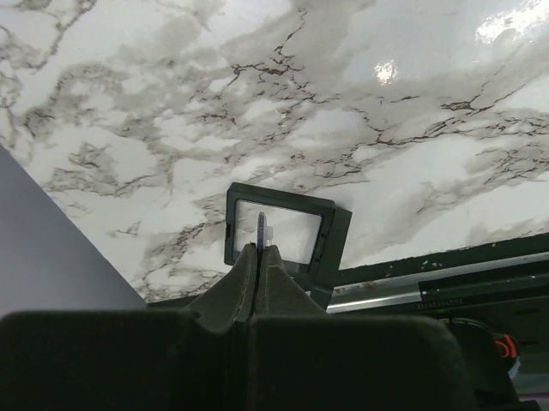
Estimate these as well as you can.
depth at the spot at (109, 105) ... 0.198 metres
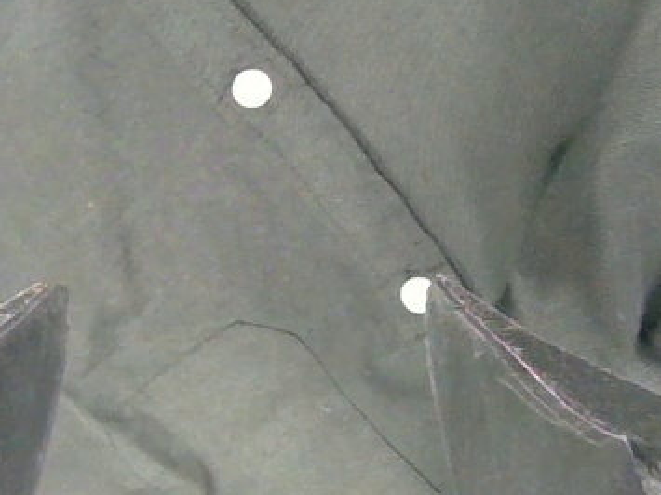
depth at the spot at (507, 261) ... 0.239 metres
